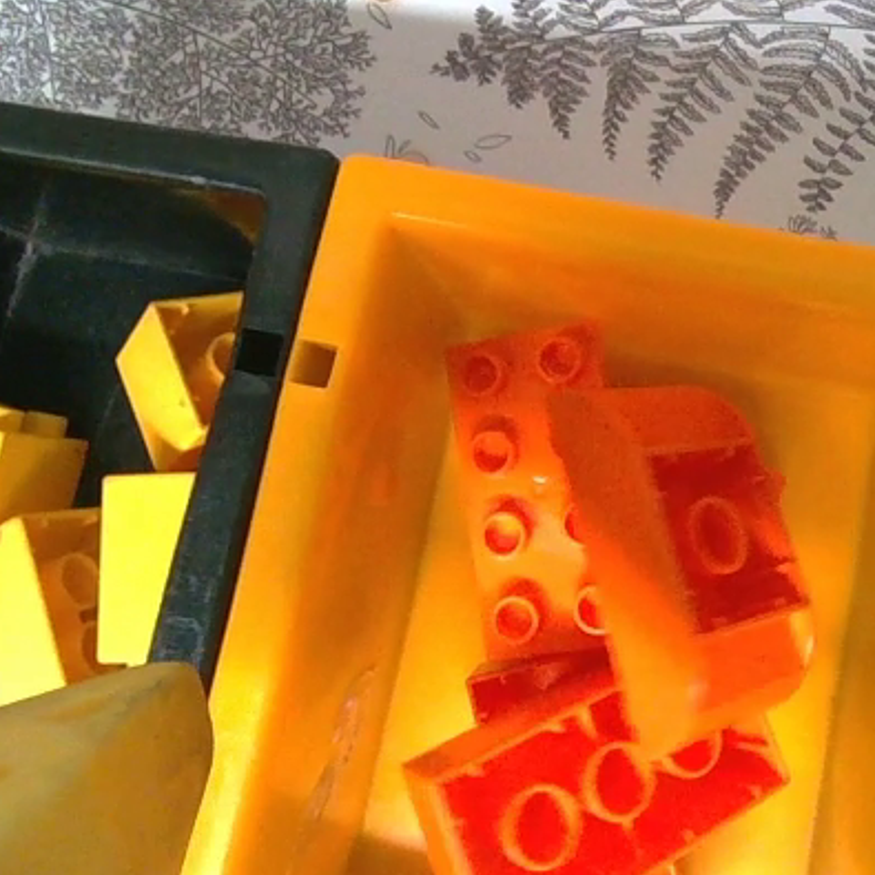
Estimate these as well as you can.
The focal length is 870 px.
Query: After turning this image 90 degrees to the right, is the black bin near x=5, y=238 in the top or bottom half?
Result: top
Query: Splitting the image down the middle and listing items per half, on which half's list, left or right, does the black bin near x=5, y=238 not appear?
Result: right
